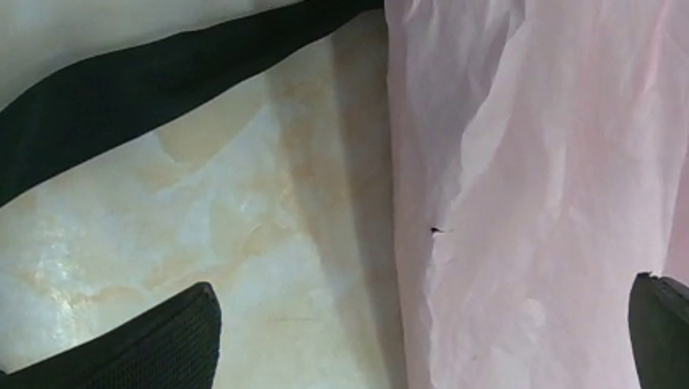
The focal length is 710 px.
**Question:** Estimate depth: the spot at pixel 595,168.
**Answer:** Approximately 309 mm

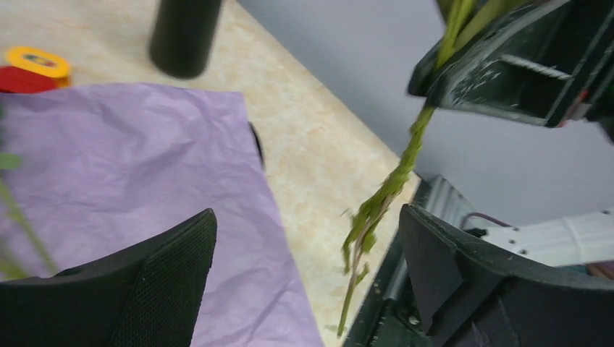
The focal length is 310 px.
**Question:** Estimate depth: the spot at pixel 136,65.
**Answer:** Approximately 503 mm

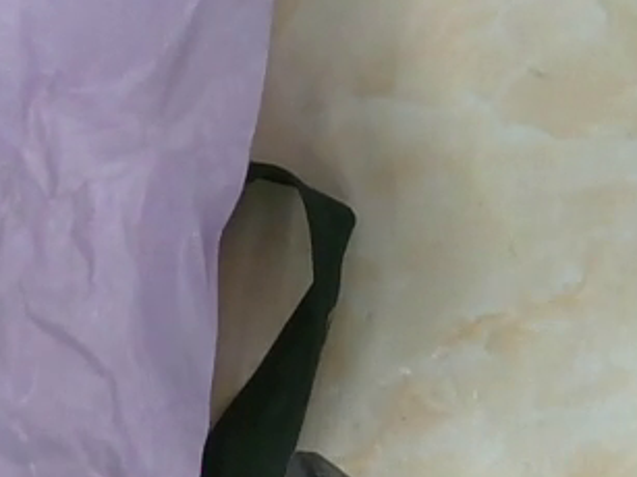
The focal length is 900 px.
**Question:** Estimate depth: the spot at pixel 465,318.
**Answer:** Approximately 213 mm

